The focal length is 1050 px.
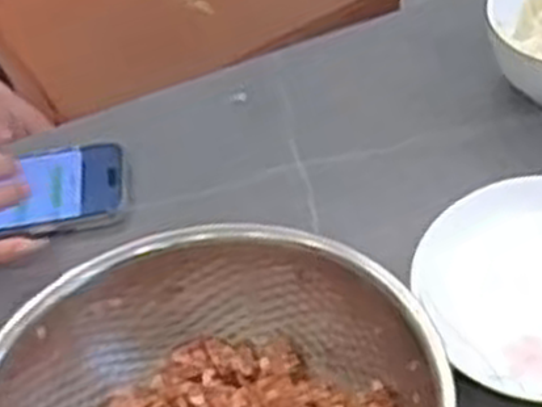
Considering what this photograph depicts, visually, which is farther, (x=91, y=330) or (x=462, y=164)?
(x=462, y=164)

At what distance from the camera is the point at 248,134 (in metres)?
0.808

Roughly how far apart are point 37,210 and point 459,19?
35.4 centimetres

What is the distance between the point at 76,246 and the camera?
757 mm

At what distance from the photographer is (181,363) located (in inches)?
25.57

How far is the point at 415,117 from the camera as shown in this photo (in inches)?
31.05

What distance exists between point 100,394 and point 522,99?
1.219ft

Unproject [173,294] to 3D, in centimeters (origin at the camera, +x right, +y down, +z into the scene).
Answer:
(-5.6, 5.5, 64.8)

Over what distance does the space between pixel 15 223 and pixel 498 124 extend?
1.128 ft

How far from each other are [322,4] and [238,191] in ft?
2.081

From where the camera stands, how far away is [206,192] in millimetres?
774

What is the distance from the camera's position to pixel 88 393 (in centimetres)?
63.9

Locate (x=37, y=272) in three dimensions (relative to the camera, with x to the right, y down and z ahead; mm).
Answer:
(-153, 47, 751)

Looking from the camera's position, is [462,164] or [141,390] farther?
[462,164]

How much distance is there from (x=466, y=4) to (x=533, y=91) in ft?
0.385

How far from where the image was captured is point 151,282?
2.111 ft

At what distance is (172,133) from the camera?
81.2 cm

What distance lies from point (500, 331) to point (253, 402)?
16.2 centimetres

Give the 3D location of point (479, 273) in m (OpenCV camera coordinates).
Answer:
(0.135, 0.046, 0.674)

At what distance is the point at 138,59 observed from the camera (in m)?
1.364
